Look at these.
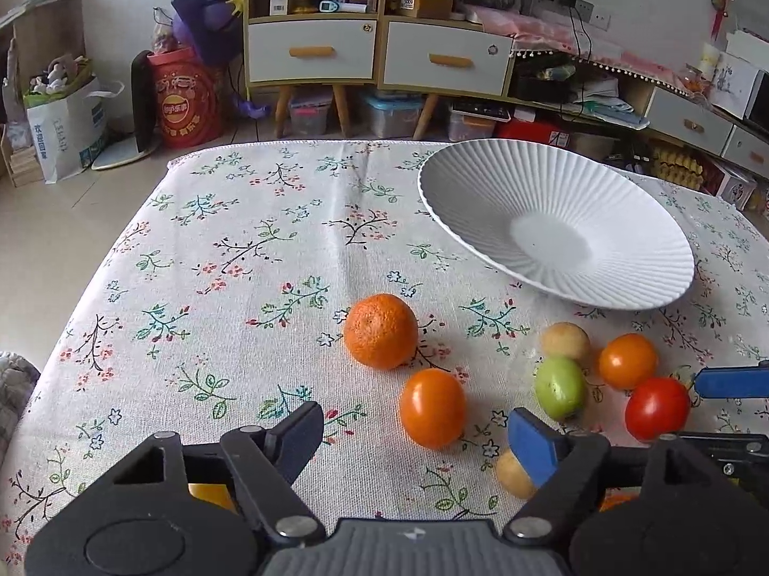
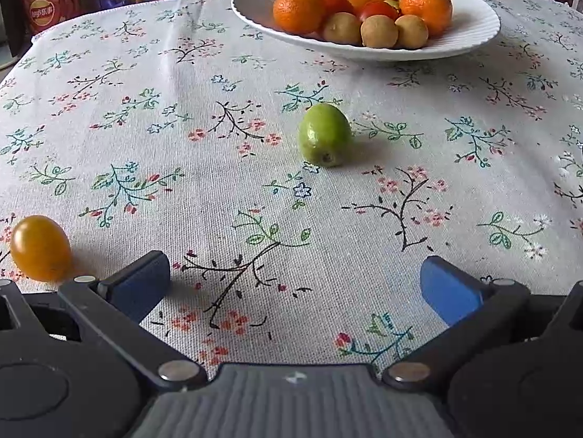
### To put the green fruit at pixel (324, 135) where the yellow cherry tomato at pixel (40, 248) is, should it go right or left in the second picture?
Left

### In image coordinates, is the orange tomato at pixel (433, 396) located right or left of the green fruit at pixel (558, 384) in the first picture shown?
Left

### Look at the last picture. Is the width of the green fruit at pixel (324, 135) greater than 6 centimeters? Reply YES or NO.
NO

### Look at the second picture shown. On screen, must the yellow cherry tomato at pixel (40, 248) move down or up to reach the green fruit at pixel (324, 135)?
Up

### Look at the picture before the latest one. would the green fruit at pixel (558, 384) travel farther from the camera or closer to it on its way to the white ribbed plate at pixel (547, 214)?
Farther

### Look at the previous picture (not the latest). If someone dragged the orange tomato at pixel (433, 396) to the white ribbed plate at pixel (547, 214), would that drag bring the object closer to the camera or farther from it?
Farther

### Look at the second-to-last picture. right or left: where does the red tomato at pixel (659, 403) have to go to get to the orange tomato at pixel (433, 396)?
Left

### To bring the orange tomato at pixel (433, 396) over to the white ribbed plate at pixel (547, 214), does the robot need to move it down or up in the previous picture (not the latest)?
Up

